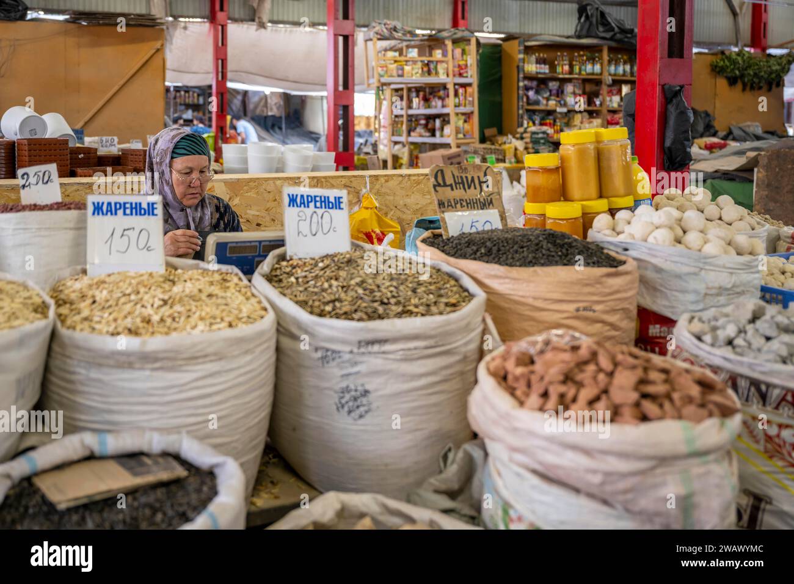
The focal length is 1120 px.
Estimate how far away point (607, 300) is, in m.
2.731
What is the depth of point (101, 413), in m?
2.270
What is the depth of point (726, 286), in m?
2.870
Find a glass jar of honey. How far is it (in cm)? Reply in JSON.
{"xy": [614, 162], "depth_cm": 344.0}
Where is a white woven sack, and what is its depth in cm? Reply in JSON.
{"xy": [606, 467], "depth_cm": 202.3}
